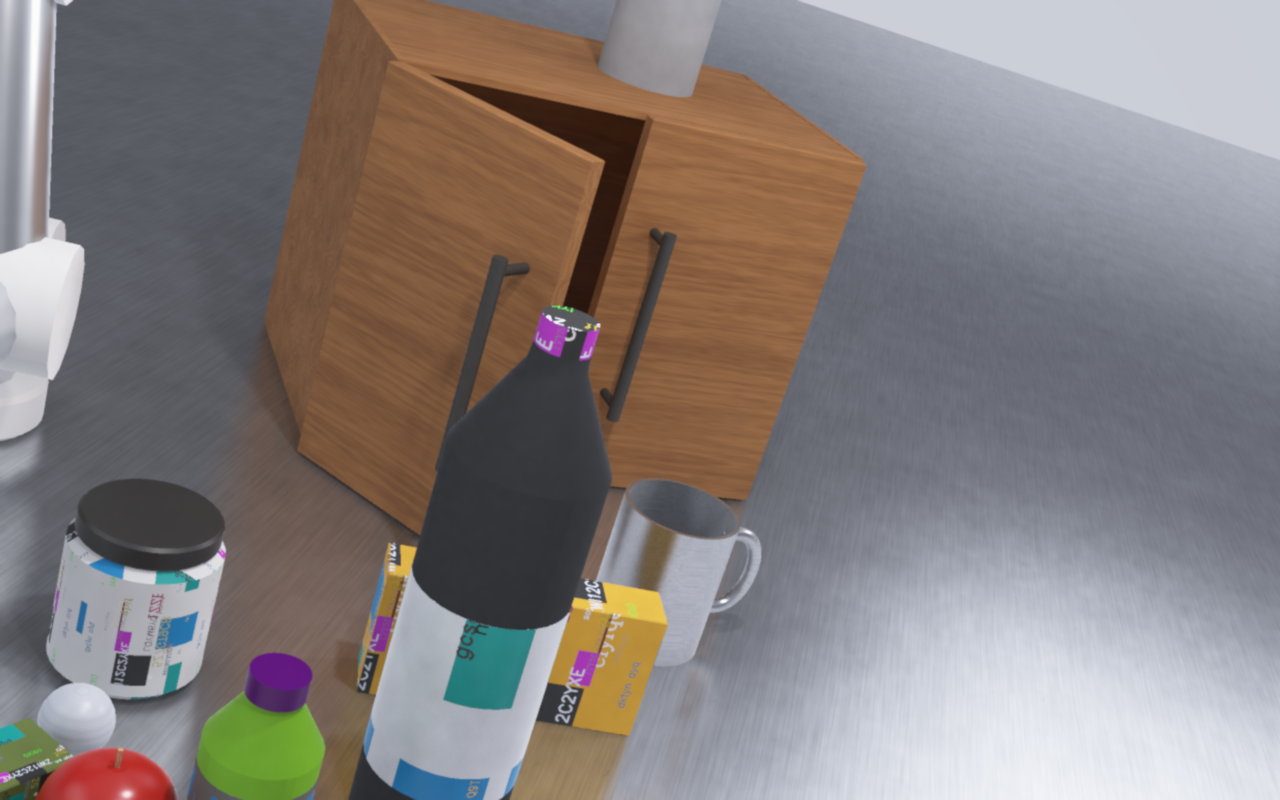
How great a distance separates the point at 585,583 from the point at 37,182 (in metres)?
0.418

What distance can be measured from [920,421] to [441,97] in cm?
82.1

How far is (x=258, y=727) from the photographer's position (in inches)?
29.13

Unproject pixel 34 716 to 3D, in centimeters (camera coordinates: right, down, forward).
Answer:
(-33.6, 17.6, 87.3)

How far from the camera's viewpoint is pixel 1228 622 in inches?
58.52

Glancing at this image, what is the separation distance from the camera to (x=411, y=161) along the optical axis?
1130mm

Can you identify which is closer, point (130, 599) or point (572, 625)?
point (130, 599)

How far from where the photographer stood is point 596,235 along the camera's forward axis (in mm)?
1543

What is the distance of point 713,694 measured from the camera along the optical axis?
1102mm

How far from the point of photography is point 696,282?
4.239ft

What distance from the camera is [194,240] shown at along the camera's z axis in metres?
1.604

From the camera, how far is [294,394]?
1.316m

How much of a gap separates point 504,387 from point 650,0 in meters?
0.596

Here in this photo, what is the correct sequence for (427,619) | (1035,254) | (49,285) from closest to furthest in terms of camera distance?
(427,619) → (49,285) → (1035,254)

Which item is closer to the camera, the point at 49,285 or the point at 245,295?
the point at 49,285

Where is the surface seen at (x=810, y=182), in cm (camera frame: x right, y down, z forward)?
(13.9, -17.8, 128.5)

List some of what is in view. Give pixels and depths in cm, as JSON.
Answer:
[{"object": "ball", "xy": [78, 717], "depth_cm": 83.2}, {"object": "jar", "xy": [136, 588], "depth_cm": 87.4}]

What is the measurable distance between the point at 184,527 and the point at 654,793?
1.078 feet
